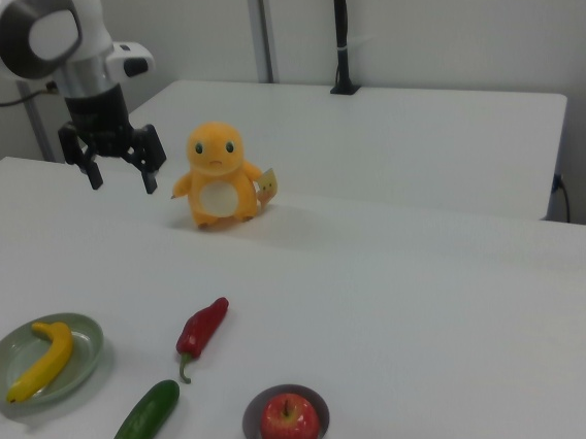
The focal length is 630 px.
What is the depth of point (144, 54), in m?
0.818
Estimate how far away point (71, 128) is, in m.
0.892
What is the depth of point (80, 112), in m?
0.820
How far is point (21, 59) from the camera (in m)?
0.679
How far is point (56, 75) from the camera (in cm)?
79.0
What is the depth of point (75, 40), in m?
0.726
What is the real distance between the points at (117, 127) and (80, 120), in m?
0.049
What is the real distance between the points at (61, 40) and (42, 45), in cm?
2.6
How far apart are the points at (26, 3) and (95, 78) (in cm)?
13.5
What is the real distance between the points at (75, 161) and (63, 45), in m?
0.241
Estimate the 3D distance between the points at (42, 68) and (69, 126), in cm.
19.8
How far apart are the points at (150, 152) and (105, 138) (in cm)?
6.8
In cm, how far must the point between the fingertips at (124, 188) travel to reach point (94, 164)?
5.6
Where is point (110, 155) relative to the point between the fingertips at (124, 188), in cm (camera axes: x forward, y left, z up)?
-4.7, 0.9, 4.4
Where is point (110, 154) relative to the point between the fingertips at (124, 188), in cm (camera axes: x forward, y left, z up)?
-4.9, 0.9, 4.6
